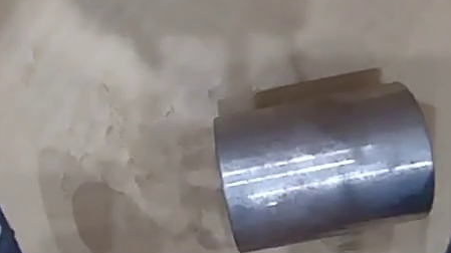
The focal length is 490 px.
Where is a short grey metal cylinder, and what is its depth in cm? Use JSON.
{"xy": [314, 168], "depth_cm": 11.5}
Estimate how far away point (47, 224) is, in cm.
15.7
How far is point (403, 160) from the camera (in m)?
0.114
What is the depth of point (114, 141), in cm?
15.2
